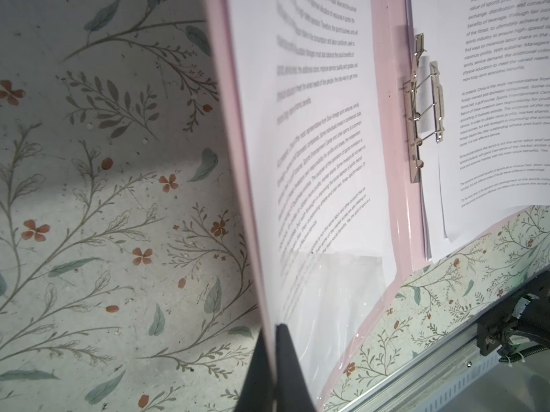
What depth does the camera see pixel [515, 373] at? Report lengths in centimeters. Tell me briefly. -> In this image, the depth of pixel [515, 373] is roughly 46 centimeters.
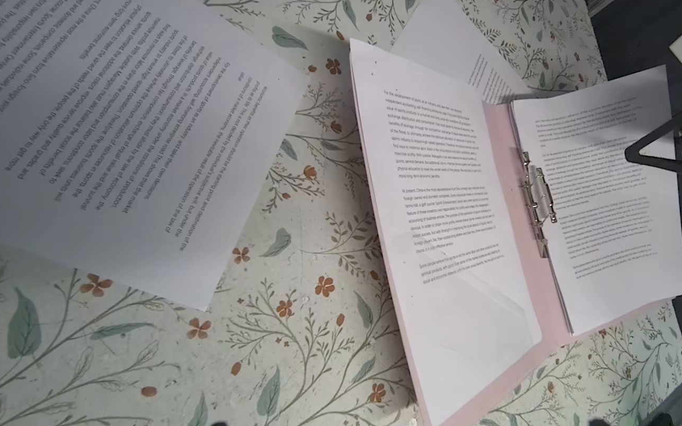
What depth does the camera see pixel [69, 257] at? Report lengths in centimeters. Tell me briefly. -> In this image, the depth of pixel [69, 257] is roughly 24 centimeters.
